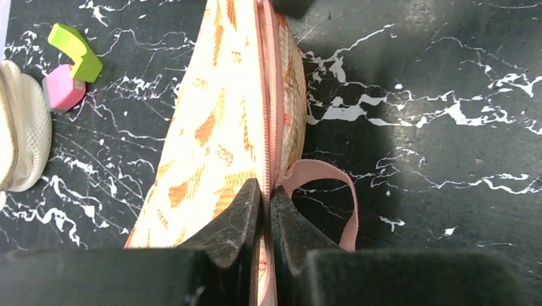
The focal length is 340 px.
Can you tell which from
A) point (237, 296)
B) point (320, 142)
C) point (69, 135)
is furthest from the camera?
point (69, 135)

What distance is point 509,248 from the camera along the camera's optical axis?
0.197m

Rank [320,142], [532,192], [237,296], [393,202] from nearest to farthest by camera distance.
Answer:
[237,296]
[532,192]
[393,202]
[320,142]

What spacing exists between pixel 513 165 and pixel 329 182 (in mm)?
112

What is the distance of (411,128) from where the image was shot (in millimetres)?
224

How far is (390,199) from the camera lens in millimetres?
229

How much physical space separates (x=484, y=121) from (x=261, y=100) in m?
0.153

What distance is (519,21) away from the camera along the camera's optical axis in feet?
0.643

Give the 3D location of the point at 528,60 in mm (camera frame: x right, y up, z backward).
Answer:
(149, 53, -193)

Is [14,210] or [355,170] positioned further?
[14,210]

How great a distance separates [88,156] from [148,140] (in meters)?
0.099

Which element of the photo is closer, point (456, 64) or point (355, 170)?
point (456, 64)

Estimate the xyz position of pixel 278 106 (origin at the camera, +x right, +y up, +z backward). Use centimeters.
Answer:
(0.3, 1.8, -12.7)

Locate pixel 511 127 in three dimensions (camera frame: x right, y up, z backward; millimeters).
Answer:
(140, 15, -197)

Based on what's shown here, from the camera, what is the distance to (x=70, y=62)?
16.09 inches

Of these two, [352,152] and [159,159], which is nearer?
[352,152]

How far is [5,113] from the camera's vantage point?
1.240 ft

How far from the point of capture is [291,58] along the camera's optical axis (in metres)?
0.149

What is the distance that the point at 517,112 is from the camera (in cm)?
19.6

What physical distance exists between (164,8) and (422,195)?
0.948 feet

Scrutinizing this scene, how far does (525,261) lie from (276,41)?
0.188 m

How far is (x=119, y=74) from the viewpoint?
1.197ft

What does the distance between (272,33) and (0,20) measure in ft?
1.844
